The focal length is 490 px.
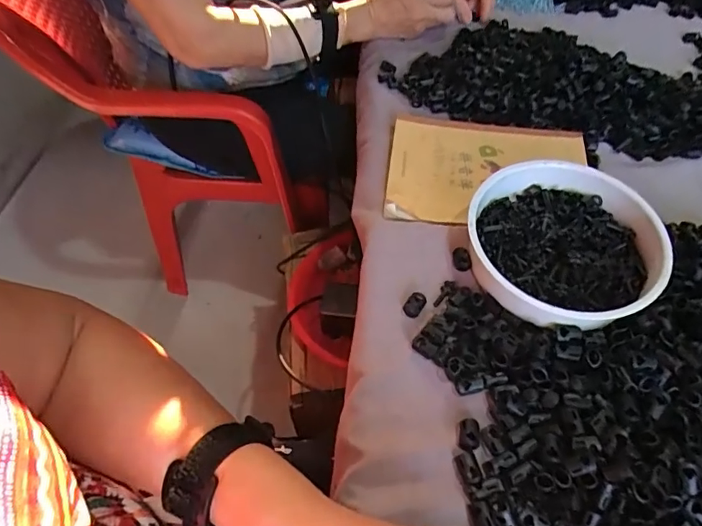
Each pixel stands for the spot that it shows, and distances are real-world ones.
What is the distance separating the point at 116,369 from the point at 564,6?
0.732 metres

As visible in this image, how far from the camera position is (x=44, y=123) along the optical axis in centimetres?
105.4

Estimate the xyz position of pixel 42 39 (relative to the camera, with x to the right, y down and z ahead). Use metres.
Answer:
(-0.388, -0.284, 0.654)

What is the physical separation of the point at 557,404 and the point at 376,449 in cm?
13.3

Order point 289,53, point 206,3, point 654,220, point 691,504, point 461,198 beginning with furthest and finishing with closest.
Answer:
point 289,53 > point 206,3 > point 461,198 > point 654,220 > point 691,504

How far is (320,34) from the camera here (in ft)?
1.980

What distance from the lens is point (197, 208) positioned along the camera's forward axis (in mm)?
1142

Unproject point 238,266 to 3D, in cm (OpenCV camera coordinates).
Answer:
(-27.3, 0.8, 123.0)

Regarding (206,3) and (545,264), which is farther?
(206,3)

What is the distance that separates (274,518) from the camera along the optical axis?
0.265 meters

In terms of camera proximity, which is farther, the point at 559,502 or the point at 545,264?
the point at 545,264

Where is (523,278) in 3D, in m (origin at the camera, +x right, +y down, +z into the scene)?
(0.146, 0.013, 0.405)

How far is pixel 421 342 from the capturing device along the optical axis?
382 millimetres

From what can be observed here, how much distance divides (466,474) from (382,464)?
58 mm

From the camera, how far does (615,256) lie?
1.337ft

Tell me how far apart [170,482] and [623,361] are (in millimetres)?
306

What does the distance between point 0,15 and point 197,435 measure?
1.835 ft

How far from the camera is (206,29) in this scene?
0.563 meters

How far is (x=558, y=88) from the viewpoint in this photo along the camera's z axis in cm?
54.3

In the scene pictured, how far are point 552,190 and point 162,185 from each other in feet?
2.069

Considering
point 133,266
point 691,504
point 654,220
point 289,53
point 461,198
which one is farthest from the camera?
point 133,266

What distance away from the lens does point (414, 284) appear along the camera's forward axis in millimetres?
414

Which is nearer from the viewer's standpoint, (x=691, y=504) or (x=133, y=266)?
(x=691, y=504)
